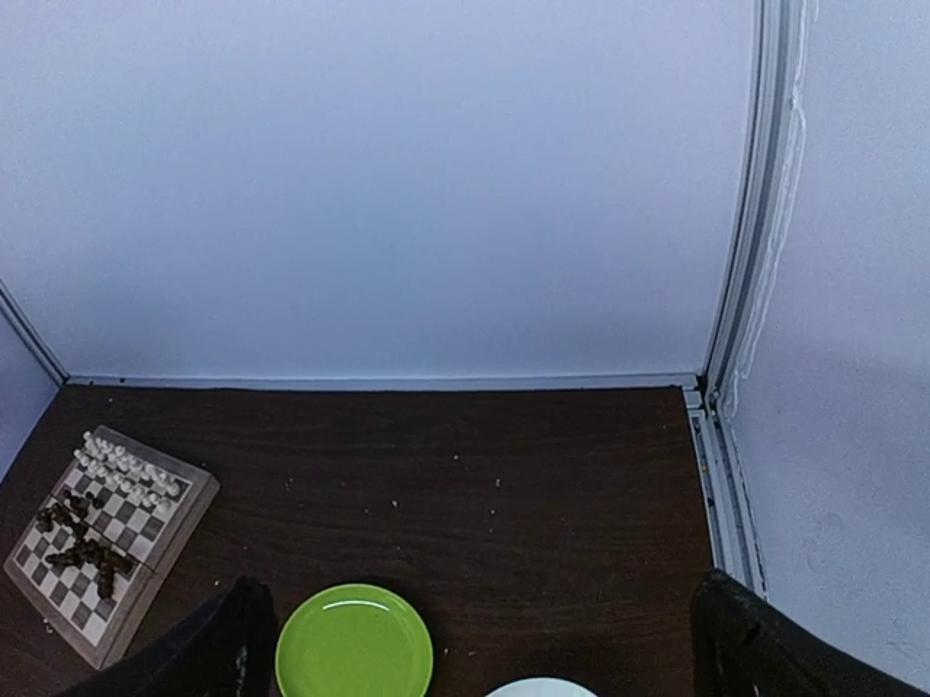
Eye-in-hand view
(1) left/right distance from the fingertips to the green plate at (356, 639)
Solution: left 11cm
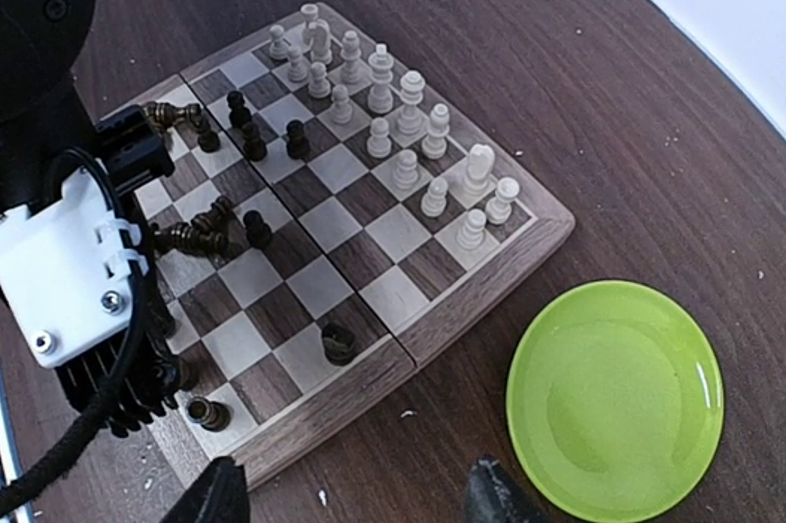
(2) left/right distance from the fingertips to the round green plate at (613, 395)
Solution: right 16cm
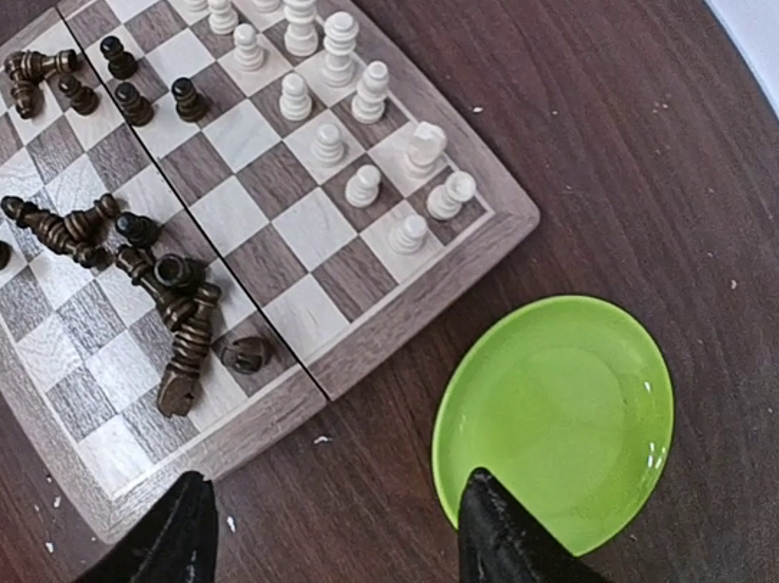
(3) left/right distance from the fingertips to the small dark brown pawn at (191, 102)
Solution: left 7cm
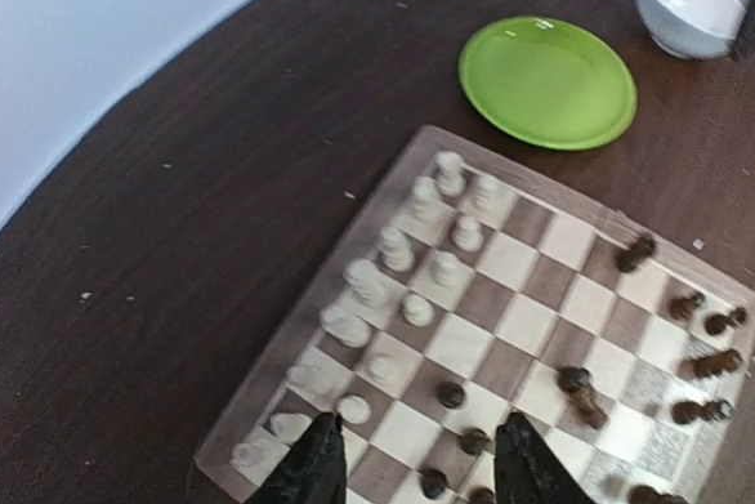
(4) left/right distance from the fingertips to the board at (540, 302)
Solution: right 7cm
